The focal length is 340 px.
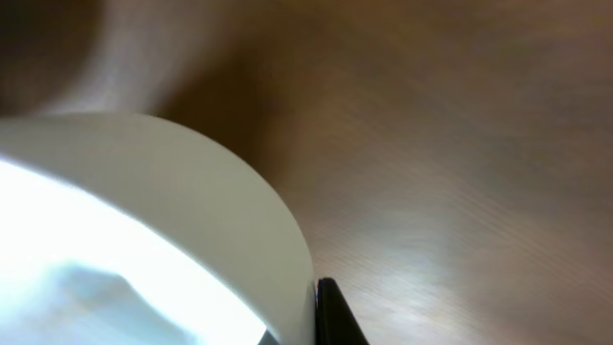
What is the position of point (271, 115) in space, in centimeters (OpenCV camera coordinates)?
(-1.2, -1.9, 11.3)

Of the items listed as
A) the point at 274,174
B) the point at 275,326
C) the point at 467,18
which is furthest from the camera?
the point at 274,174

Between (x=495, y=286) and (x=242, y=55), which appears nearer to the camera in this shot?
(x=242, y=55)

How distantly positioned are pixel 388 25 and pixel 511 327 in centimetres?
14.1

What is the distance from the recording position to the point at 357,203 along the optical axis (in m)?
0.125

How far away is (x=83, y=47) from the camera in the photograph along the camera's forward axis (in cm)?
10.9

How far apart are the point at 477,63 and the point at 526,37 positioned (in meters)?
0.015

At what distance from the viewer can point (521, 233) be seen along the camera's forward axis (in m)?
0.125

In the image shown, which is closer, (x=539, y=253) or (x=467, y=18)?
(x=467, y=18)

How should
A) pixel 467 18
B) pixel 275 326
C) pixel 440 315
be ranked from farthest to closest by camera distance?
pixel 440 315 > pixel 467 18 > pixel 275 326

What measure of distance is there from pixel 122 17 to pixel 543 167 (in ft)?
0.476

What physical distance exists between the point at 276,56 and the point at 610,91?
0.339 feet

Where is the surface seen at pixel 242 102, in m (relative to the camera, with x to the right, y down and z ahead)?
(-0.021, -0.023, 0.112)

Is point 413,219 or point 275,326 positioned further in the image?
point 413,219

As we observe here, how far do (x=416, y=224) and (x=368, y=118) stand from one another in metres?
0.046

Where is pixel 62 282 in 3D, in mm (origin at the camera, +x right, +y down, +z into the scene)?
(-83, 37, 116)

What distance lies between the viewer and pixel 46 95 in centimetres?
11.7

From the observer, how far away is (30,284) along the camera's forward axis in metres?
0.112

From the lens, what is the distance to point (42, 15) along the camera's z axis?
0.348ft

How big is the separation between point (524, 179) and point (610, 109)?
1.27 inches

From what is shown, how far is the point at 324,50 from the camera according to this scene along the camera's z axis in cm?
10.3

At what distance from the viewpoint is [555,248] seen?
0.414ft

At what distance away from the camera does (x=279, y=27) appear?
0.332 ft
